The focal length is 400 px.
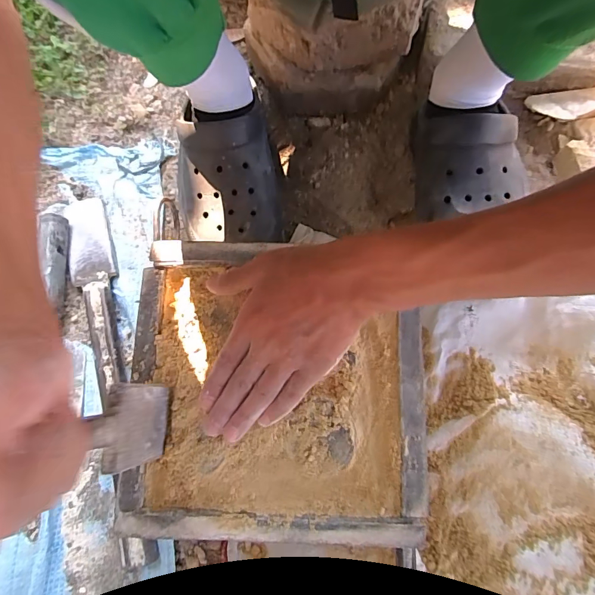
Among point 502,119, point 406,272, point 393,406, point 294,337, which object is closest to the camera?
point 406,272

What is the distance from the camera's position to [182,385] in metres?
0.325

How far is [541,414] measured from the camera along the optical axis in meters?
0.422

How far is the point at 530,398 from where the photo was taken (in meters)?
0.431

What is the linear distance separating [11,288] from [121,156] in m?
0.384

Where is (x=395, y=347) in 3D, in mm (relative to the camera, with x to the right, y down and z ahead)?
(82, 42, 330)

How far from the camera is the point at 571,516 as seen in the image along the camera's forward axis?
0.394 meters

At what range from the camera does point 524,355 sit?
44.7cm

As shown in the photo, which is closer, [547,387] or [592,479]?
[592,479]

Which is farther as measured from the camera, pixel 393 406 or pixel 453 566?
pixel 453 566

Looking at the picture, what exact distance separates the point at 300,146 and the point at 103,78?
30.9cm

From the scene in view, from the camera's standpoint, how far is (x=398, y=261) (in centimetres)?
23.6

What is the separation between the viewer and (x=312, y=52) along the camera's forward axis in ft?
1.436

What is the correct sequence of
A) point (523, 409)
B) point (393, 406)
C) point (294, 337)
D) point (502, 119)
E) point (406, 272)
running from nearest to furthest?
point (406, 272)
point (294, 337)
point (393, 406)
point (502, 119)
point (523, 409)

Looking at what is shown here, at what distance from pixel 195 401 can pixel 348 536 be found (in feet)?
0.510

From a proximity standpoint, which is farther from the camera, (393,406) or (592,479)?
(592,479)

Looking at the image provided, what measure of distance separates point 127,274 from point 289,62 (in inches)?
12.71

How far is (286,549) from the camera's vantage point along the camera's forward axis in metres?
0.404

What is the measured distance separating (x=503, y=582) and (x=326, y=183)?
1.531ft

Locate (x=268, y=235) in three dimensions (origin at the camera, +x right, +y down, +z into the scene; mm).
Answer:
(-31, -67, 424)

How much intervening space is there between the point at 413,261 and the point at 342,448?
0.163m

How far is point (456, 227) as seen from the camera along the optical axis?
8.65 inches

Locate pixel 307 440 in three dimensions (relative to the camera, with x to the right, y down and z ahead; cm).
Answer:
(0.8, 11.3, 31.3)
